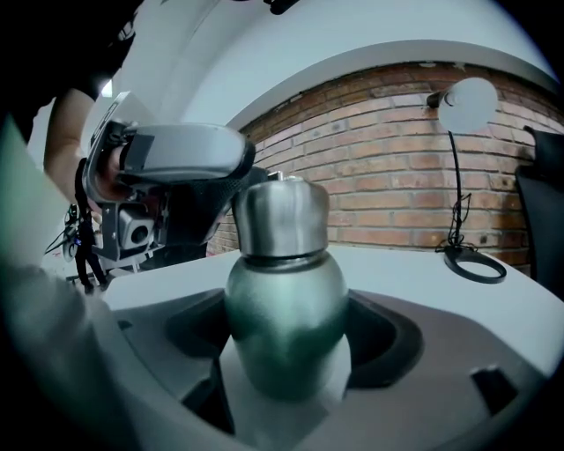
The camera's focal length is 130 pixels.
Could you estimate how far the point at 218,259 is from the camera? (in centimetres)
It's about 37.2 centimetres away.
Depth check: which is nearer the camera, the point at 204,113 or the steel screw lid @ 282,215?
Closer: the steel screw lid @ 282,215
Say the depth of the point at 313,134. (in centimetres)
It's 49.5 centimetres away.
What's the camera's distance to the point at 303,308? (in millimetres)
It's 51 millimetres away.
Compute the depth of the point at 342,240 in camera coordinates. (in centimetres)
About 46.6 centimetres from the camera.
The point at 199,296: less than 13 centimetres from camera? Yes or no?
Yes
